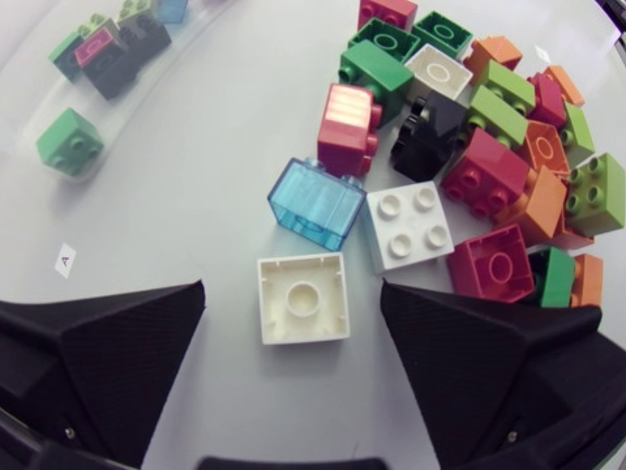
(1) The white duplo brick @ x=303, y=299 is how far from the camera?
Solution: 10.7 cm.
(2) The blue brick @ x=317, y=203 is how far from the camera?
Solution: 10.3 cm.
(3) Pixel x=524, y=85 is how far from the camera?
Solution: 11.7 cm.
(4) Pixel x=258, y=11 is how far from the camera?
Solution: 17.0 cm.
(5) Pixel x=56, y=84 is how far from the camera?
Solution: 16.3 cm.
